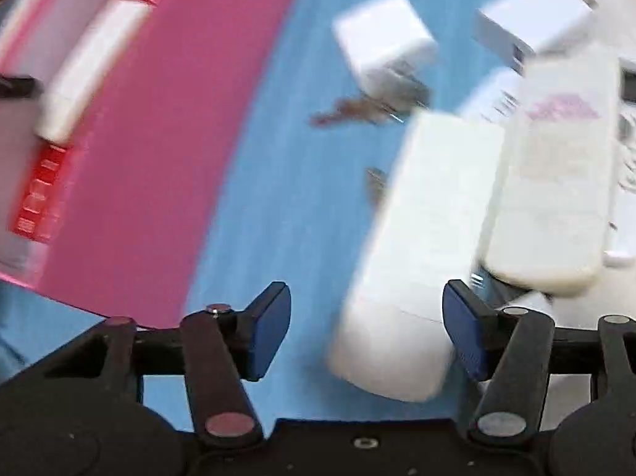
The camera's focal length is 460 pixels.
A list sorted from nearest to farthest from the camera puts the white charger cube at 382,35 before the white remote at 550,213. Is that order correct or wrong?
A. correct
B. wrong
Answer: B. wrong
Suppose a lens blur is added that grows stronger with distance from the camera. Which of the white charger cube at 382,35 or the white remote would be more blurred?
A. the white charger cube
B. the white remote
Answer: A. the white charger cube
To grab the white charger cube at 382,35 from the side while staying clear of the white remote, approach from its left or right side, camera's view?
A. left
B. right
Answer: A. left
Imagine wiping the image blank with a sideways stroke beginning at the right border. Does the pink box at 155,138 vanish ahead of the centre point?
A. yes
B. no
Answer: B. no
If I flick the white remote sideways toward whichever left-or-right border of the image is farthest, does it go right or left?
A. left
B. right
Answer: A. left
